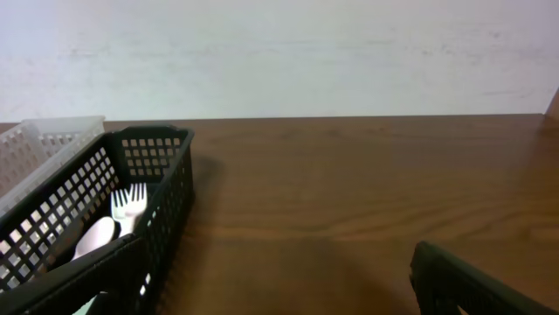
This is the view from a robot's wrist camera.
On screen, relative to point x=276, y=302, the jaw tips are higher.
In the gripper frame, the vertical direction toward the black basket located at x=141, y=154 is down.
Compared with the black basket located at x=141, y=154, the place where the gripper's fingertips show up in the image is lower.
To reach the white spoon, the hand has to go left.
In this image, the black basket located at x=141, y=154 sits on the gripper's left.
